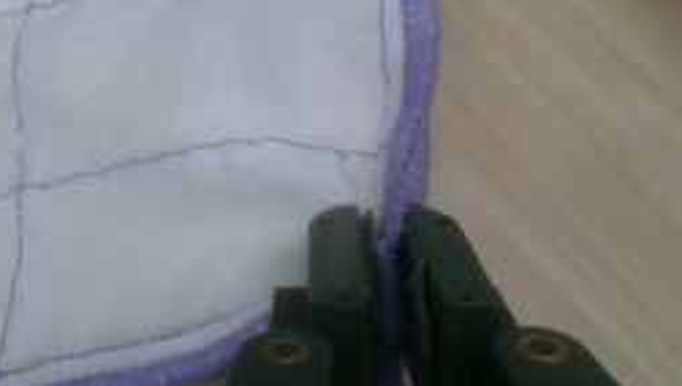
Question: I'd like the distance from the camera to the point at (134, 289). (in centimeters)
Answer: 10.3

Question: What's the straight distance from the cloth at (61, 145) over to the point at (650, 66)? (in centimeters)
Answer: 13.9

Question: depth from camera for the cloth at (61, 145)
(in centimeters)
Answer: 11.6

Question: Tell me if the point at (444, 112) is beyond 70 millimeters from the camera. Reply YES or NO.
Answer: YES

